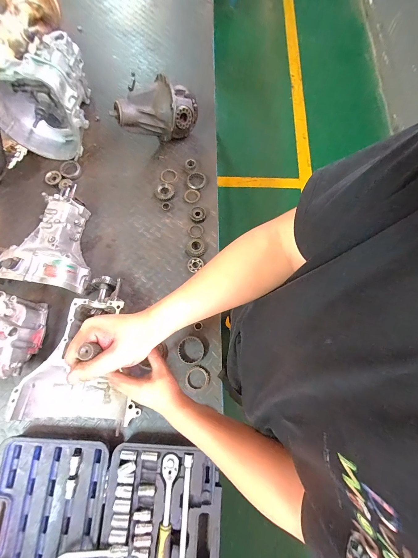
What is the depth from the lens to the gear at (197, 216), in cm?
82.8
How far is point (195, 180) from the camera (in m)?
0.85
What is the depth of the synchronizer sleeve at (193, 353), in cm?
70.8
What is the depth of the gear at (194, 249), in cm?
77.8
